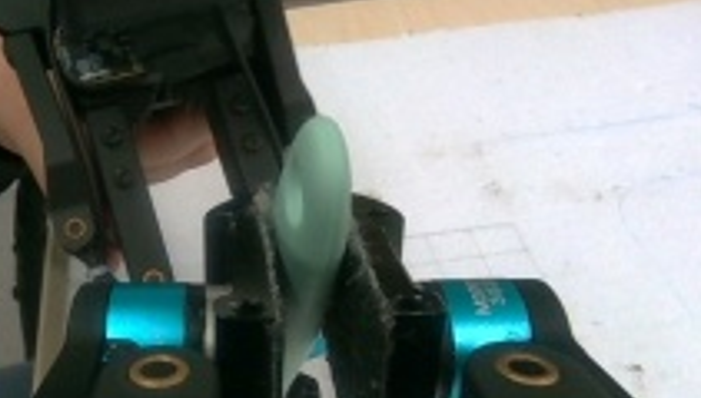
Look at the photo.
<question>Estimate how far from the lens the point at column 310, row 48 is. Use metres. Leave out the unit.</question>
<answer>0.546</answer>
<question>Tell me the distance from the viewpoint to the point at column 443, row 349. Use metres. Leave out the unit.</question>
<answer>0.079</answer>
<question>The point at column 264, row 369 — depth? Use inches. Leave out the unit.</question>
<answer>3.0</answer>
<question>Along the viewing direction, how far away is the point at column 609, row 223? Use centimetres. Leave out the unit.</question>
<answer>41.2</answer>
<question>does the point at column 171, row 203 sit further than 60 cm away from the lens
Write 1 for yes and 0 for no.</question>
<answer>0</answer>
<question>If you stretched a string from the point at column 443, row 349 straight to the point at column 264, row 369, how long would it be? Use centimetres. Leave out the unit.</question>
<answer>1.9</answer>
